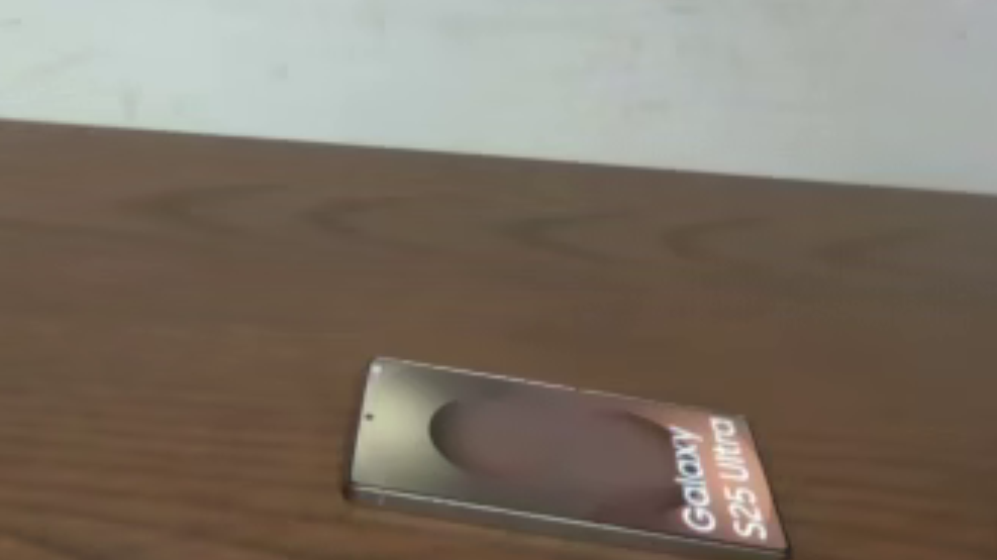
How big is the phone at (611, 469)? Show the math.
True size ~ 15.7 cm
Edge pixels: (358, 429), (771, 495)
Apparent size = sqrt((771 - 358)**2 + (495 - 429)**2) = 418 px
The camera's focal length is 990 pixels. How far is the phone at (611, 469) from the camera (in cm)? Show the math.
Depth = focal length * true size / apparent size = 990 * 15.7 / 418 = 37.2 cm
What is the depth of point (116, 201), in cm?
51.0
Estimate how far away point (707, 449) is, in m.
0.39
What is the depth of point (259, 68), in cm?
58.1
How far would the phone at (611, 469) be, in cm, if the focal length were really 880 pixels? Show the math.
Depth = focal length * true size / apparent size = 880 * 15.7 / 418 = 33.1 cm
